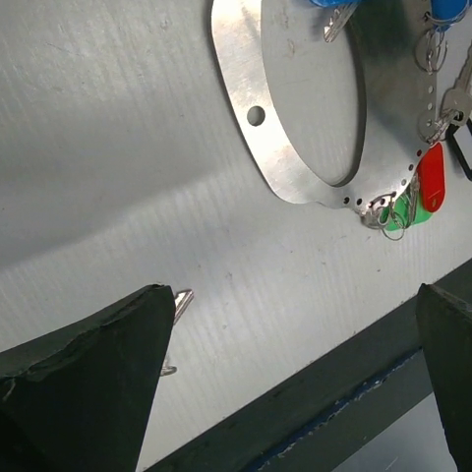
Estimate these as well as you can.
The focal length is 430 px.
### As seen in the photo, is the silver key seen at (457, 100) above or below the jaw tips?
Above.

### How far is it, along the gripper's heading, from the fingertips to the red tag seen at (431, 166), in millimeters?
132 mm.

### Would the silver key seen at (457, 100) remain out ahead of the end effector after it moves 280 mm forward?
No.

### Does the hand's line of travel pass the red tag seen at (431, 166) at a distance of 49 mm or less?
No.

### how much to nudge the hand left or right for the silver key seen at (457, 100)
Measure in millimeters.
104 mm to the right.

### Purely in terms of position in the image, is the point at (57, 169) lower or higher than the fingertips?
Higher.

